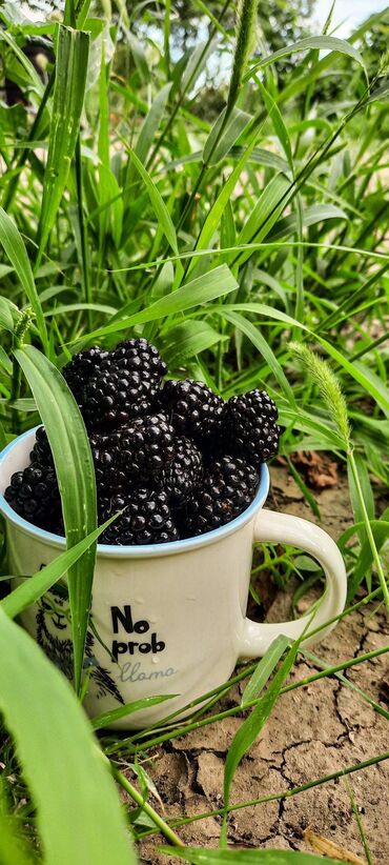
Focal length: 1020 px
1. Distance of the blackberry located at [132, 451] from the lens (centimetres)?
32.2
2. Distance of the green grass blade located at [68, 484] from the lens (centimetres)?
29.4
3. Distance of the spot at [183, 617] from the lens (centimetres)?
33.0
4. Distance of the spot at [204, 554] from the lens (centimetres)?
32.0
